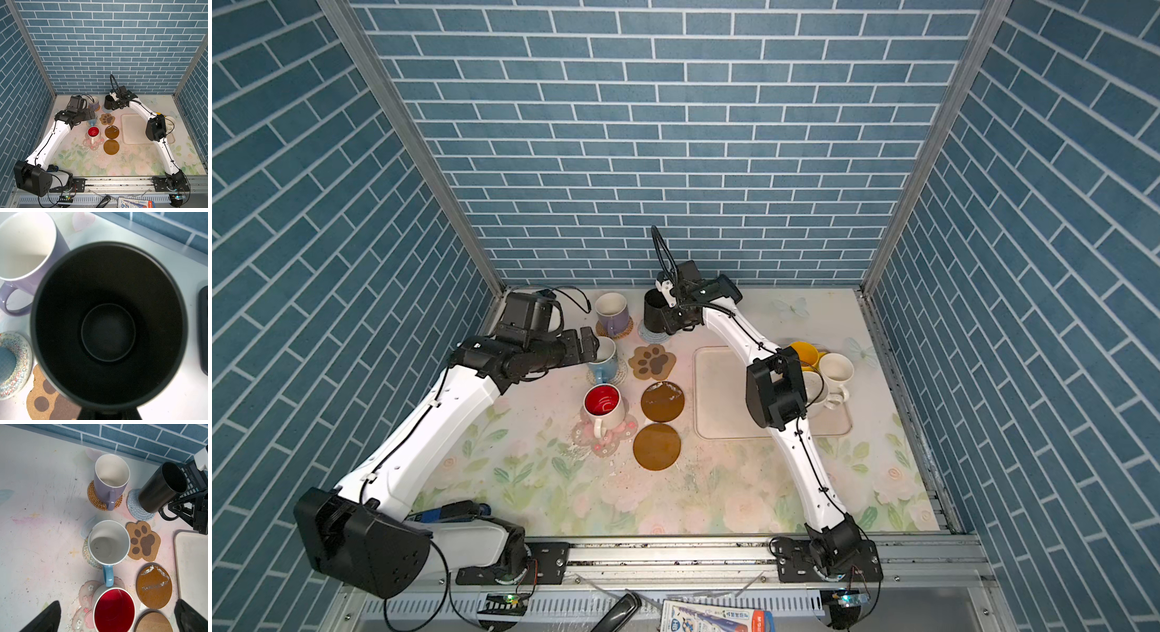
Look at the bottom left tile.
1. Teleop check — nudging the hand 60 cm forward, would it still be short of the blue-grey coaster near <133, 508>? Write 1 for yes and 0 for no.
0
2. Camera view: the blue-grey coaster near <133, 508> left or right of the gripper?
Right.
